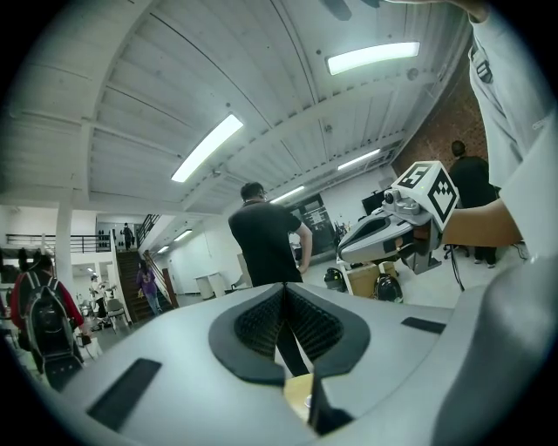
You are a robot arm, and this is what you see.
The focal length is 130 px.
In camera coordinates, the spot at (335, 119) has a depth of 6 ft.
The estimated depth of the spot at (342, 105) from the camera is 5 ft.
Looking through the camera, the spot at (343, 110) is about 6 ft away.
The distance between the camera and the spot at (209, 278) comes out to 11 ft.
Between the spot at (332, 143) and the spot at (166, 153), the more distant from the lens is the spot at (332, 143).
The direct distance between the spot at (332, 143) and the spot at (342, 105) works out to 4 ft.
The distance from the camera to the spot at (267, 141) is 6 ft.
